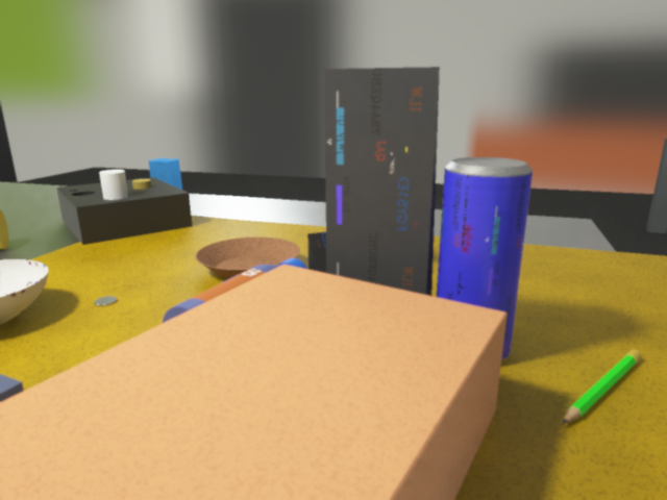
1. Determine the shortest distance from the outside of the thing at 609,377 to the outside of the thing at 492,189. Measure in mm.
52 mm
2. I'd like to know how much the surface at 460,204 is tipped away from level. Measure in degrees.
90°
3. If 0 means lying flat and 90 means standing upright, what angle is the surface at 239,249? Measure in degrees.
43°
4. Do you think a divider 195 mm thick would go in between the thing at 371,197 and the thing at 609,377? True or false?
False
